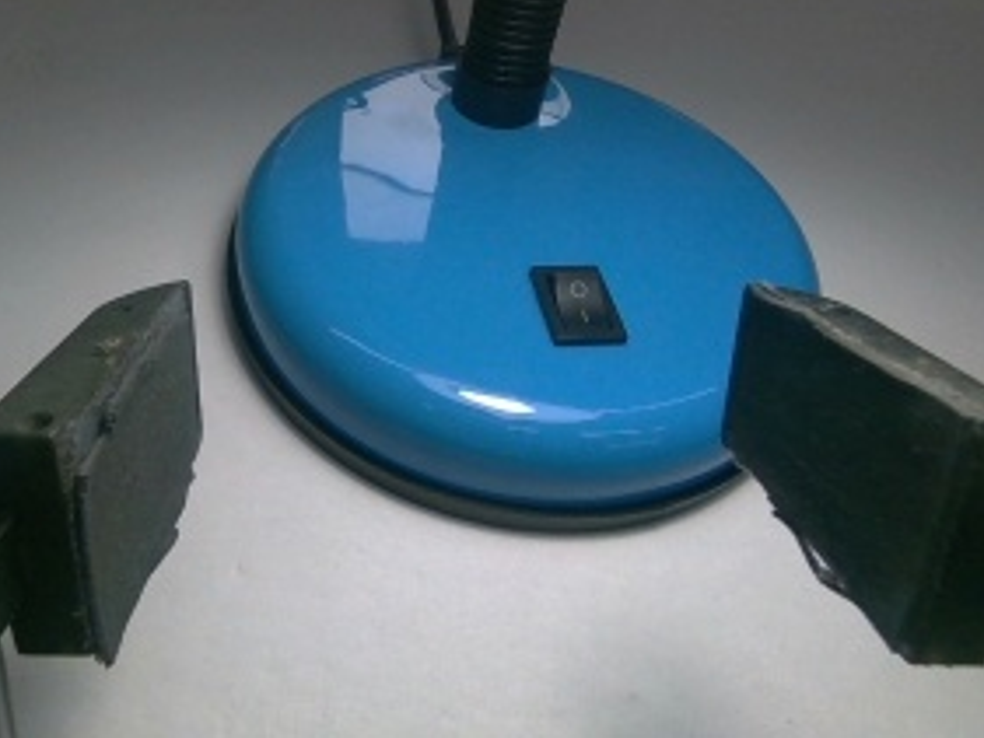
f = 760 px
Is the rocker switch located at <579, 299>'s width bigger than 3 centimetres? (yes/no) No.
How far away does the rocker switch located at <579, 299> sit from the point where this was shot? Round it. 16 centimetres.
